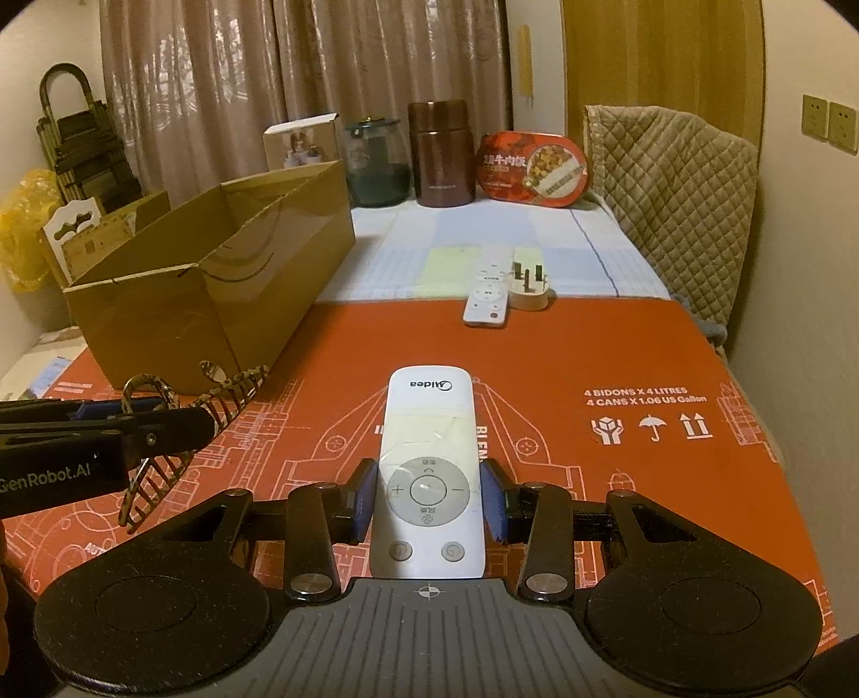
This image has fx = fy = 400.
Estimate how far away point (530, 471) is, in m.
0.245
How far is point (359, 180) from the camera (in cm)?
67.0
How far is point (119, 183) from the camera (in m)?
1.409
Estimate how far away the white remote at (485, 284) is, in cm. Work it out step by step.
Actual size ~ 3.8 cm
Endpoints: (472, 282), (507, 288)
Size in the image = sqrt((507 - 472)**2 + (288 - 282)**2) = 36 px
Depth = focal length * actual size / size in the image = 400 * 3.8 / 36 = 42.2 cm
